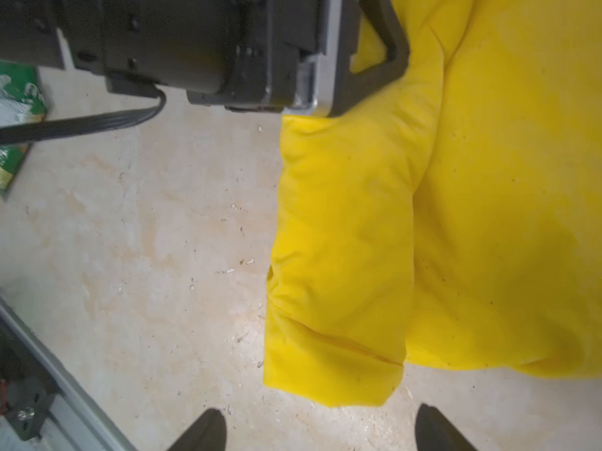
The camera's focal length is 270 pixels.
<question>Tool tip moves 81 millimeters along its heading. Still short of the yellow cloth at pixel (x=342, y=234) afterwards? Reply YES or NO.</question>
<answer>NO</answer>
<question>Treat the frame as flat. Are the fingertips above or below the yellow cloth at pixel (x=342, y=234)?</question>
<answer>Below</answer>
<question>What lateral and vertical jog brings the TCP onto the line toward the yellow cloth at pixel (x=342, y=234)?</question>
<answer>Right by 4 millimeters, up by 34 millimeters</answer>
